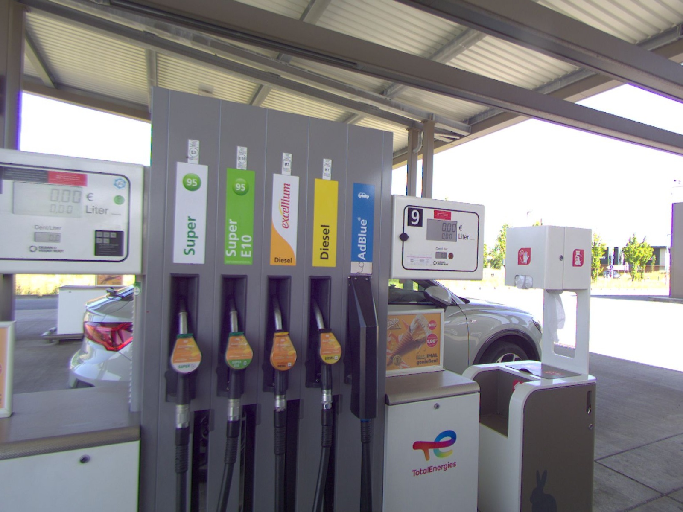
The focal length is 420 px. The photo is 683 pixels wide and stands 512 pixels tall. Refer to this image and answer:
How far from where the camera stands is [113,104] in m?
1.42

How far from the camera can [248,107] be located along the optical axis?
56.4 inches

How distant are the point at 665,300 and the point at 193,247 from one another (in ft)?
60.4

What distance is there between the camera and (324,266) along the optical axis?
152 centimetres

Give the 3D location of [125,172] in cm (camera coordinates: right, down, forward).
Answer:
(-65, -24, 133)

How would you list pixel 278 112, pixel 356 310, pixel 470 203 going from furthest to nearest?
pixel 356 310 → pixel 470 203 → pixel 278 112

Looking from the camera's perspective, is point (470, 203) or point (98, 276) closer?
point (98, 276)

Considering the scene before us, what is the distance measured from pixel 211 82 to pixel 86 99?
0.39 metres

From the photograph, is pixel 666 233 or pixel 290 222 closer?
pixel 290 222

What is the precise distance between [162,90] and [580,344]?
25.9 ft

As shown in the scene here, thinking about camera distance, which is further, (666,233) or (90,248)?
(666,233)

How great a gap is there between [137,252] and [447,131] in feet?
4.24

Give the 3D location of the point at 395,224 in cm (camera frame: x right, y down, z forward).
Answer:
(24, -13, 183)

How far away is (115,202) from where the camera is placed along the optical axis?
1.34m

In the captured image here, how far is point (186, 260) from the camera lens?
134cm

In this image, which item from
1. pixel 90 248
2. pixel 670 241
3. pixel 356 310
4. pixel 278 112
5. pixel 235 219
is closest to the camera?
pixel 90 248

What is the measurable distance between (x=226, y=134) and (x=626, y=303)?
1625 centimetres

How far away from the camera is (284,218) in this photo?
1585 millimetres

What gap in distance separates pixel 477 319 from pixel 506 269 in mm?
1370

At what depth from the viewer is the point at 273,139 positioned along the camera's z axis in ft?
4.81

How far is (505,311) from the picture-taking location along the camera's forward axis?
399 centimetres

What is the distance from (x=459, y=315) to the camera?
376cm

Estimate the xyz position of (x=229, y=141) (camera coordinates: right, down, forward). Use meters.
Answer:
(-0.39, -0.39, 1.51)
